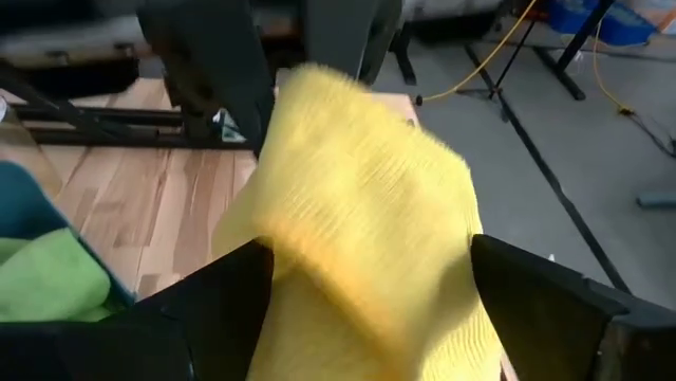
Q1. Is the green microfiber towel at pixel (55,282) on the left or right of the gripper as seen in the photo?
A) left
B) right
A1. A

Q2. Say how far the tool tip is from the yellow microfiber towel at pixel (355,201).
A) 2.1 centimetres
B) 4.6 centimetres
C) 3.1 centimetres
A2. A

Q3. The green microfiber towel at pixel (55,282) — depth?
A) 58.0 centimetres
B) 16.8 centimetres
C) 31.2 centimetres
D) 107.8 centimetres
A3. C

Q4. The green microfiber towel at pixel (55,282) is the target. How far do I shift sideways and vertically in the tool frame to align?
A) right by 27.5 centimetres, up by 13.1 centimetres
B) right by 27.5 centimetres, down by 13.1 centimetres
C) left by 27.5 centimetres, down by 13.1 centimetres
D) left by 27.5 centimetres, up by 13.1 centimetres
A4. C

